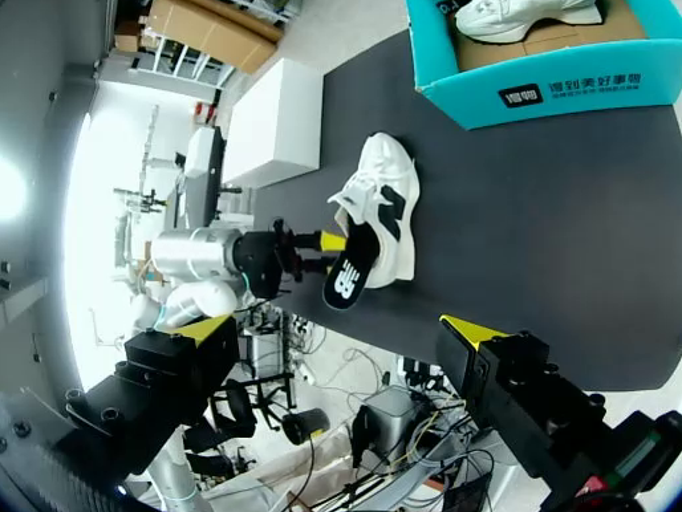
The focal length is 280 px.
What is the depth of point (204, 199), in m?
1.647
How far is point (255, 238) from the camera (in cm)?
45.1
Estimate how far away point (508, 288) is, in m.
0.357
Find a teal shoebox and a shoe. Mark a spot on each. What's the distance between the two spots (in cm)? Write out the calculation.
Teal shoebox: pixel (483, 100), depth ≈ 31.8 cm
Shoe: pixel (380, 196), depth ≈ 46.4 cm
Gap across the image ≈ 17.7 cm
Depth gap = 46.4 − 31.8 = 14.6 cm
Straight-line distance = √(gap across the image² + depth gap²) = √(17.7² + 14.6²) = 22.9 cm
